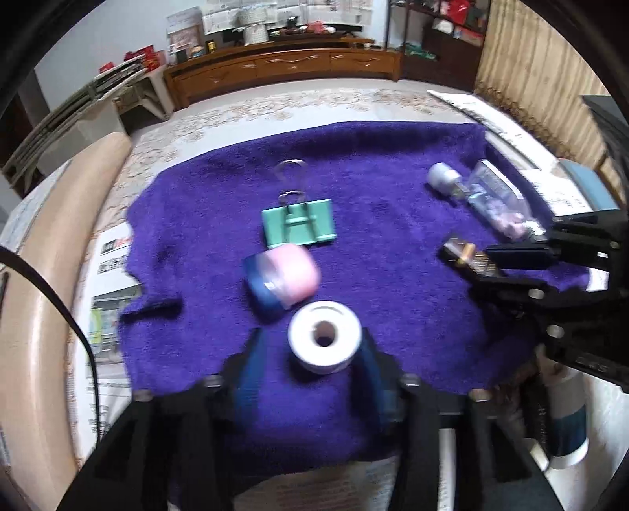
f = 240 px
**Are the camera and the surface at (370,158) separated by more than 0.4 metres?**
No

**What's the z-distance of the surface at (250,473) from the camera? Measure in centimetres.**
8.9

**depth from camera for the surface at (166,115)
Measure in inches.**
49.3

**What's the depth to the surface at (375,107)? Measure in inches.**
10.9

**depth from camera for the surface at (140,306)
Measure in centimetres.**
9.4

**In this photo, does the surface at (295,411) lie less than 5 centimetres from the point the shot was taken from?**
No

